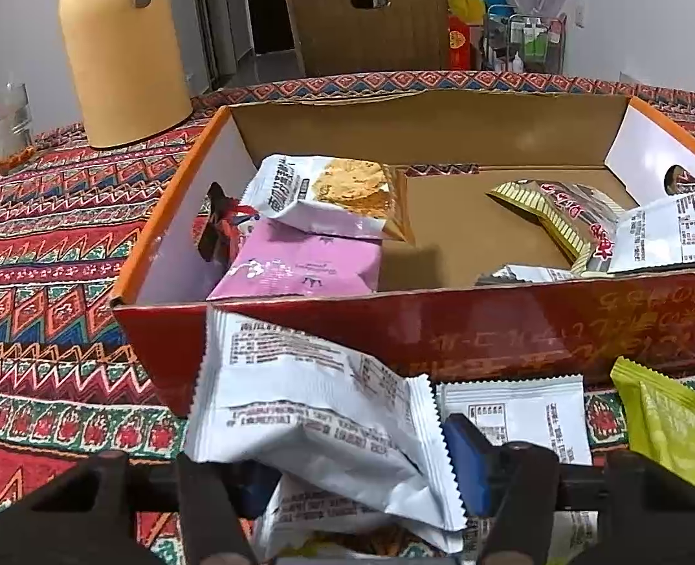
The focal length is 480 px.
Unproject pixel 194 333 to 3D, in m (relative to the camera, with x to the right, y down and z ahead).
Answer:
(-0.055, 0.018, 0.166)

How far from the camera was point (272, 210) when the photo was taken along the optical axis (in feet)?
0.681

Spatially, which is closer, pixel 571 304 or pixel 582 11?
pixel 571 304

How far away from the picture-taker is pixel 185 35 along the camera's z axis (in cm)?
277.5

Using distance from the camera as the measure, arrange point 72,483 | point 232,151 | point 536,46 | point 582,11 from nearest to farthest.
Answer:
1. point 72,483
2. point 232,151
3. point 582,11
4. point 536,46

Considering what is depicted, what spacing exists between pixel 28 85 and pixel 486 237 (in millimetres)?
3164

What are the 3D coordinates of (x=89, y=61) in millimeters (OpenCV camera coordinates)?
(-290, -250, 446)

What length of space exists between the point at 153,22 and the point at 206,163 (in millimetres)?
312

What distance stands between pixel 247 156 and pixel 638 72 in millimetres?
1407

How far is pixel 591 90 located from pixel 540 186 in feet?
1.284

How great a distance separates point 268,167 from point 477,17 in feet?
8.288

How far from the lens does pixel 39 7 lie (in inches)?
80.99

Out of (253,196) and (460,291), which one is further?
(253,196)

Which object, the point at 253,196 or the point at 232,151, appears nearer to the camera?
the point at 253,196

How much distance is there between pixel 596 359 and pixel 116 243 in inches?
12.63

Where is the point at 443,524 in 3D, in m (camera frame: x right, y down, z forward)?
(0.027, 0.068, 0.122)

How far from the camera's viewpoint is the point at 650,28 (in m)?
1.080

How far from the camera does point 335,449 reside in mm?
112

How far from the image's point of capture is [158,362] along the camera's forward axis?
0.178 m

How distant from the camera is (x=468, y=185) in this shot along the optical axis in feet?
1.149

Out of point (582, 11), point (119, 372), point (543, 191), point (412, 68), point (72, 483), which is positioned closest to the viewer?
point (72, 483)

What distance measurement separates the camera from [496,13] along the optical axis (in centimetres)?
196.1

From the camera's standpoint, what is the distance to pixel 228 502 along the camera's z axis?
0.078 meters
